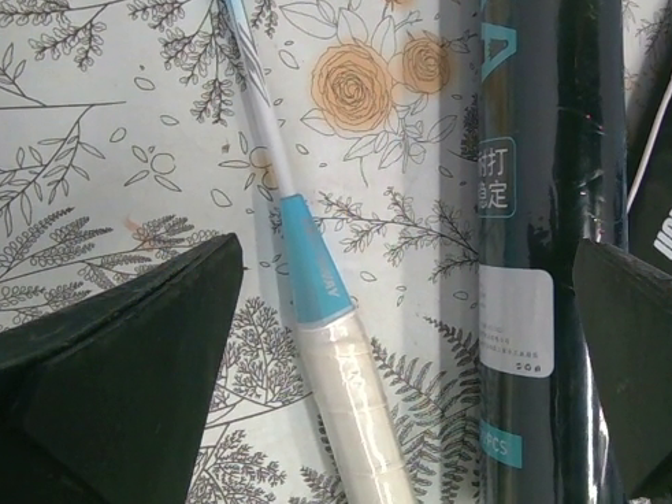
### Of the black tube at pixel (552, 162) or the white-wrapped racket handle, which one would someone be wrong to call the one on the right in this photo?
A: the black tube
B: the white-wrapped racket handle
B

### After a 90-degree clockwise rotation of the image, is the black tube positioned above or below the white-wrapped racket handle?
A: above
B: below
B

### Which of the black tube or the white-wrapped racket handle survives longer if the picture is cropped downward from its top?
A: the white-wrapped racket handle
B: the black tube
A

